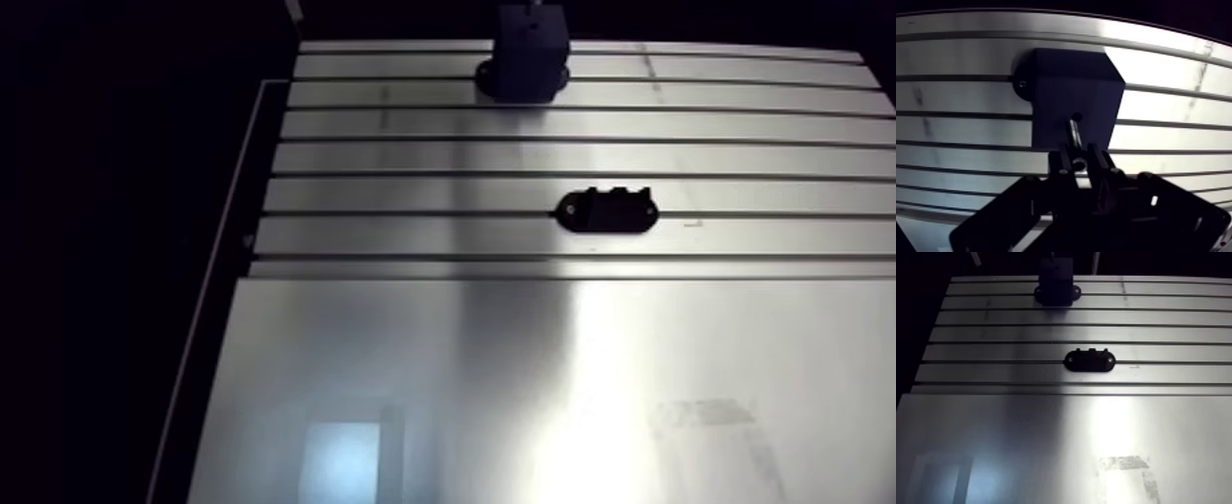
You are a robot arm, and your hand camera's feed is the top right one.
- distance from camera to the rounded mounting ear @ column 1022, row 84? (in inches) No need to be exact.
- It's roughly 10in from the lens.
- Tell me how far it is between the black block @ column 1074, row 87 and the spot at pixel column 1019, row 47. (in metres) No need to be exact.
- ~0.09m
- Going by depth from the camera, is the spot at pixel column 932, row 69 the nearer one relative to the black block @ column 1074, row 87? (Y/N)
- N.
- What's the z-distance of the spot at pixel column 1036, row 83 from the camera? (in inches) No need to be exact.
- Roughly 8in.
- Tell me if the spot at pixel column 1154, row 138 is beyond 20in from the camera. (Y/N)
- N.
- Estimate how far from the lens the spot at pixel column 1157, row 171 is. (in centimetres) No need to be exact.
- The spot at pixel column 1157, row 171 sits about 39cm away.
